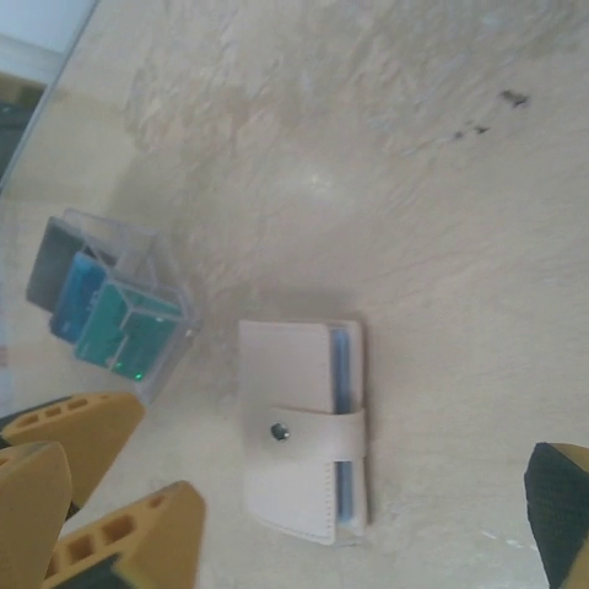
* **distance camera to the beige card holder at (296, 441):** 23.9 centimetres
